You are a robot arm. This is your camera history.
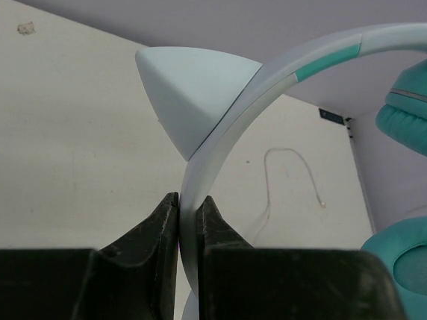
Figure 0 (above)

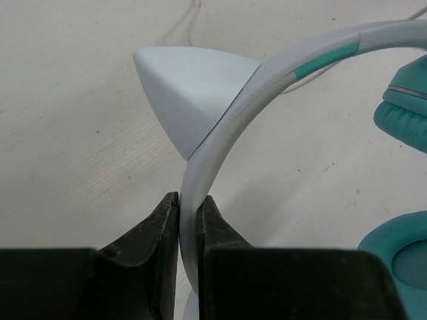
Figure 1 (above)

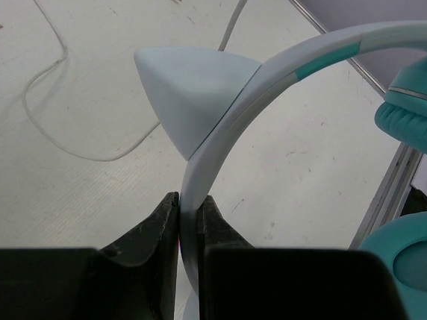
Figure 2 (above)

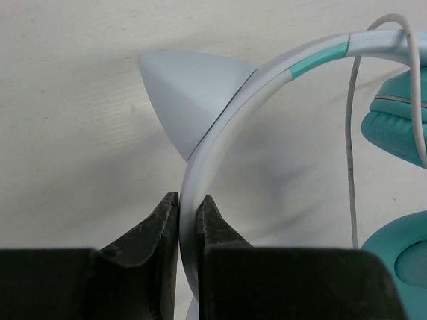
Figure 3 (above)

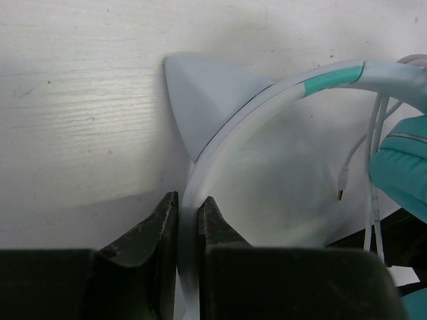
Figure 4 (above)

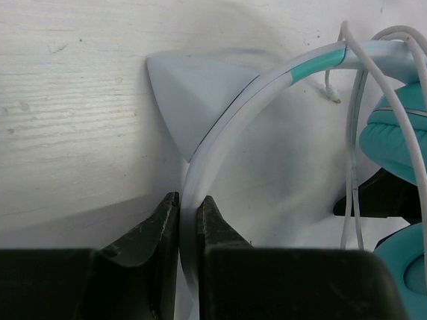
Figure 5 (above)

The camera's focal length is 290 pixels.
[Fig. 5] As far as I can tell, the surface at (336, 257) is 3.4cm from the camera.
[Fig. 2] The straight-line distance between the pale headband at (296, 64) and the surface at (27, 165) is 27.1cm.
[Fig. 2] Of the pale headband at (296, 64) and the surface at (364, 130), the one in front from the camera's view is the pale headband at (296, 64).
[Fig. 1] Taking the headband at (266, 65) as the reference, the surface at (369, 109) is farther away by 29.0cm.
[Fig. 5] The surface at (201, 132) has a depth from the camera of 12.2cm.
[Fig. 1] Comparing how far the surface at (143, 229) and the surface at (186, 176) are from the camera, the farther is the surface at (186, 176).
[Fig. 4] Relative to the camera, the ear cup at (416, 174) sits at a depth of 12.3cm.
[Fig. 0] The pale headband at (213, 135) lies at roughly 11.3cm from the camera.
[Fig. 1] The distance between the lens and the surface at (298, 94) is 36.9cm.
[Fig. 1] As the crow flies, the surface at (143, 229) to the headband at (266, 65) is 7.4cm.
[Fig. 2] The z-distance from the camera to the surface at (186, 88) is 11.2cm.
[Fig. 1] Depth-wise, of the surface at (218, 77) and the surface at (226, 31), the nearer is the surface at (218, 77).
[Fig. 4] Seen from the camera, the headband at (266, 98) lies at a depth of 11.6cm.
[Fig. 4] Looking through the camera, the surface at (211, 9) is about 15.1cm away.
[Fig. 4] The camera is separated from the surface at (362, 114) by 23.8cm.
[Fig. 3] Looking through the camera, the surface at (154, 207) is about 24.6cm away.
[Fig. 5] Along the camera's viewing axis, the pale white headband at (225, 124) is 11.7cm out.
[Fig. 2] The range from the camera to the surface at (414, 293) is 15.5cm.
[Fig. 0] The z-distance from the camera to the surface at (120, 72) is 54.0cm.
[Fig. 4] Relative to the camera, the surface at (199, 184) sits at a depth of 11.8cm.
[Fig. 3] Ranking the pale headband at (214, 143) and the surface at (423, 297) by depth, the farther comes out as the surface at (423, 297).
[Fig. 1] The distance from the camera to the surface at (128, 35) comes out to 31.3cm.
